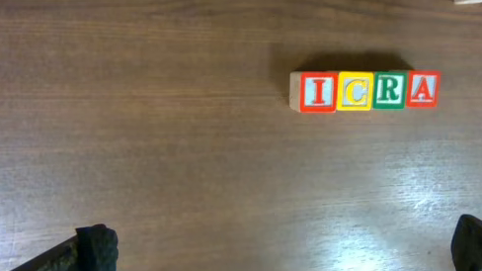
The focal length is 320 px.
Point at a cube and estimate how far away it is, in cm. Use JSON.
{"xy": [312, 85], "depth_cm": 24.3}
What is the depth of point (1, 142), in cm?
23.1
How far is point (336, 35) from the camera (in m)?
0.271
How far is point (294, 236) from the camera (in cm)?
29.9
